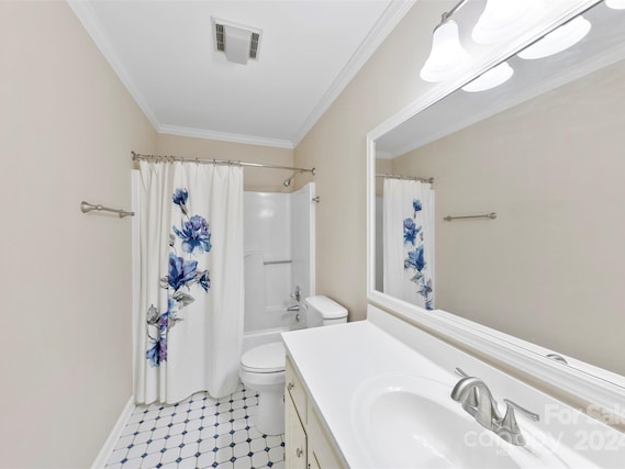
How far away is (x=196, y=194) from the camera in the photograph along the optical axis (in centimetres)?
190

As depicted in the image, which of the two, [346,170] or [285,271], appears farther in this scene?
[285,271]

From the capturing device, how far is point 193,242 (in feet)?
6.17

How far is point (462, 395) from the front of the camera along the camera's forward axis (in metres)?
0.60

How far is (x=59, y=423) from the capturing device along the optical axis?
100 centimetres

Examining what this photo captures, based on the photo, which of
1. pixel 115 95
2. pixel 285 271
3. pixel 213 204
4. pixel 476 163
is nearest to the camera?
pixel 476 163

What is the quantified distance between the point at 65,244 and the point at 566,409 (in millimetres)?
1769

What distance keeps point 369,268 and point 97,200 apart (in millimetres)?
1554

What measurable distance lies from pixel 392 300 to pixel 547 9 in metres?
1.06

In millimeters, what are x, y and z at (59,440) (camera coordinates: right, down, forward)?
(-1073, 875, 993)

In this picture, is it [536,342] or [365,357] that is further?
[365,357]

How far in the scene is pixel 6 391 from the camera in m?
0.74

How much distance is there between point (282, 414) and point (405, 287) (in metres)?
1.21

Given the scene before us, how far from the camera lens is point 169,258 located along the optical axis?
1.81m

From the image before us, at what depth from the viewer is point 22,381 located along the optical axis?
2.64 feet

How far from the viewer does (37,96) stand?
0.87 meters

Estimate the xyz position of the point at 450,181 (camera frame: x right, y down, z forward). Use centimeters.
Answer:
(53, -20, 94)

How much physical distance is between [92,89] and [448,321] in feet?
6.53

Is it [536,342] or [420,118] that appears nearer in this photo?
[536,342]

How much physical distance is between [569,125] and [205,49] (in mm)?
1688

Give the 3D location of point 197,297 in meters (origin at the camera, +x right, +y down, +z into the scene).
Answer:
(-0.92, 0.50, 1.89)

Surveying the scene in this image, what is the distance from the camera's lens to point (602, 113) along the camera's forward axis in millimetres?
550

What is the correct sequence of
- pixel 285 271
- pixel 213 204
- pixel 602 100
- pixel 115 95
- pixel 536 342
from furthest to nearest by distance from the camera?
pixel 285 271
pixel 213 204
pixel 115 95
pixel 536 342
pixel 602 100
